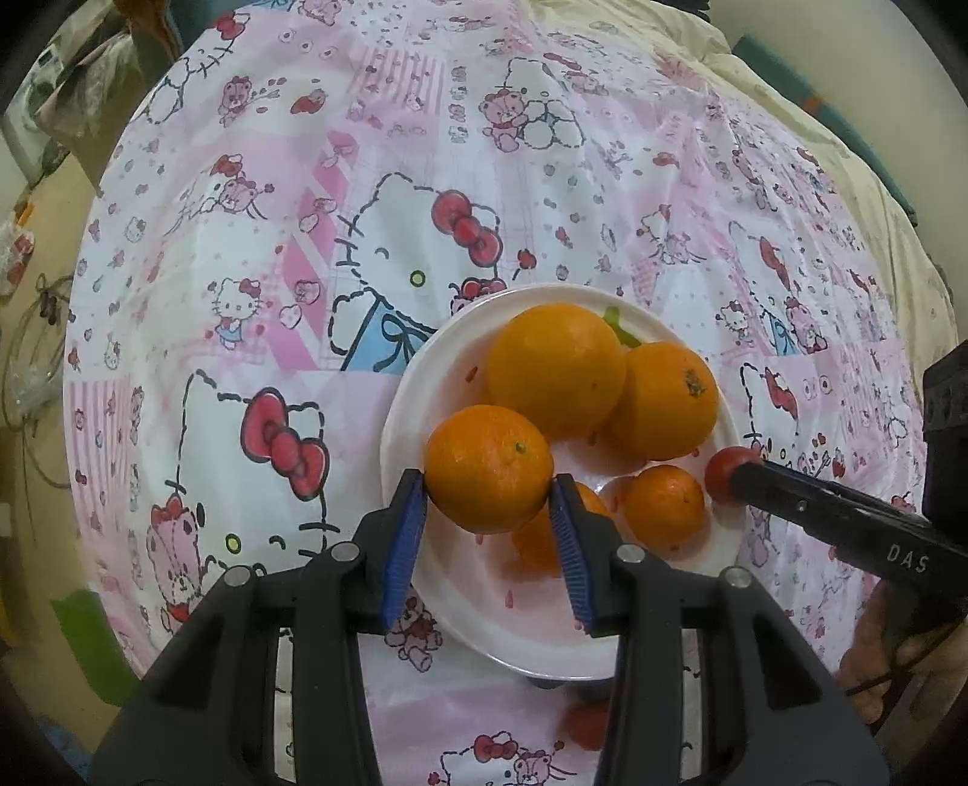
Question: Would the mandarin at pixel (663, 416) need a longer hook than the small orange at pixel (489, 465) to pull it in to the camera?
Answer: Yes.

Question: Swinging the camera to the right, is the pink cartoon cloth at pixel (334, 176) lost from view earlier or later than the middle of the current shot?
Answer: Earlier.

Question: If the camera may only move in a straight line, which of the small orange at pixel (489, 465) or the mandarin at pixel (663, 416) is the longer trip to bump?
Answer: The mandarin.

Question: Which half of the photo should I crop off to remove the mandarin at pixel (663, 416), left or right?
Answer: Right.

Question: If a cursor moved straight across the picture from left to right, would it pass the small orange at pixel (489, 465) before the mandarin at pixel (663, 416)?
Answer: Yes.

